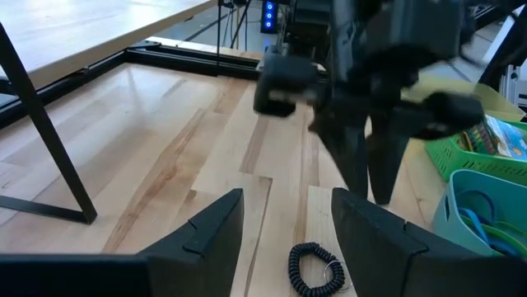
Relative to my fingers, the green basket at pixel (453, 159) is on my right.
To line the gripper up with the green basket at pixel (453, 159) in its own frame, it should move 0.225 meters to the right and 0.069 meters down.
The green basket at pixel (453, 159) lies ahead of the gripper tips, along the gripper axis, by 0.214 meters.
